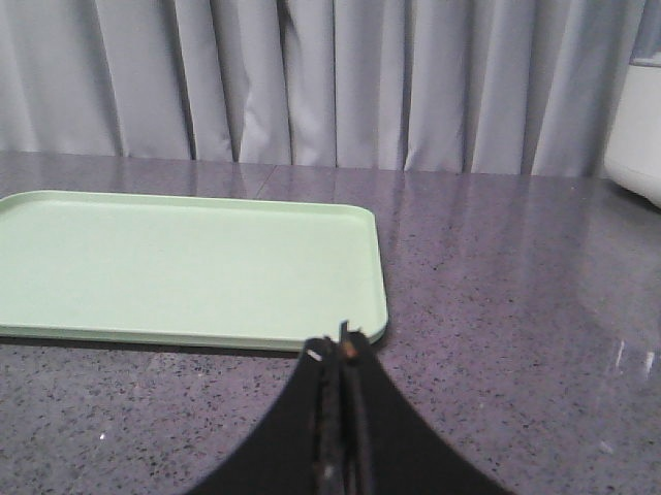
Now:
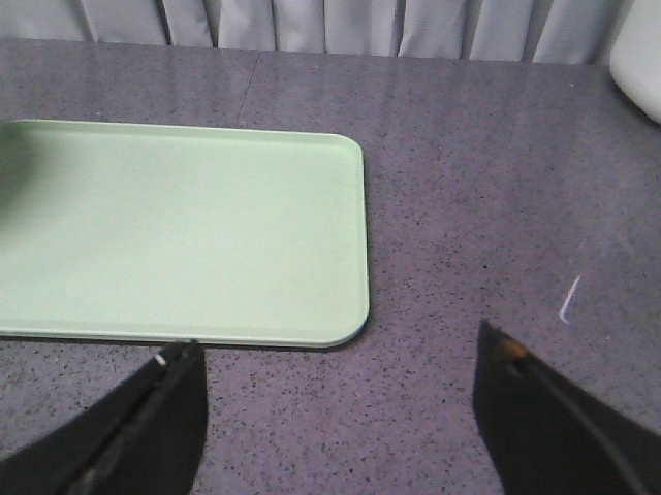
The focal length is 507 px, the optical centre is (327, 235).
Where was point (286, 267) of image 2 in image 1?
[297, 294]
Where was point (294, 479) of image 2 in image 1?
hidden
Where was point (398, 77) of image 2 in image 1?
[405, 181]
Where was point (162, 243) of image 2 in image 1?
[168, 275]
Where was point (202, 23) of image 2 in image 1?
[226, 140]
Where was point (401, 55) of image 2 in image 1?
[407, 168]
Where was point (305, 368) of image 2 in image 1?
hidden
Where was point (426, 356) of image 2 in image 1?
[455, 367]
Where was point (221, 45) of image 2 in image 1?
[241, 160]
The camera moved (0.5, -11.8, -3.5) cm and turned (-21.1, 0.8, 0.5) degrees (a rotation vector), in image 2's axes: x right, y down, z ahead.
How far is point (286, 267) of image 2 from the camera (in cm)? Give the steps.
Same point in image 1: (297, 294)
Lens distortion: small
Corrected for the turn = (297, 294) rotated by (21.1, -0.8, -0.5) degrees = (289, 105)
Shift in y = 105 − 267 = -162 px
Pixels from centre = 105 − 235 = -130 px
Depth = (focal length × move down − pixels from centre × move ahead) ÷ shift = (507 × (-11.8) − (-130) × (-3.5)) ÷ (-162) = (-5982.6 − 455) ÷ (-162) = -6437.6 ÷ (-162) = 39.7 cm
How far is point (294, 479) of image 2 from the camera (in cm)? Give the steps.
Same point in image 1: hidden, so can't triangulate
Depth by eye ≈ 28.2 cm
